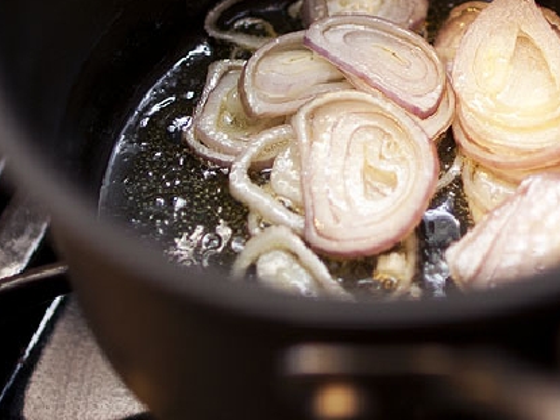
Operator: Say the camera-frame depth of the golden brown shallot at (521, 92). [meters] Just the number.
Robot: 0.36
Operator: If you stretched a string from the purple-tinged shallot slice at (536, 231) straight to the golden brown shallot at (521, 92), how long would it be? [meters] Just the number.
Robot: 0.04
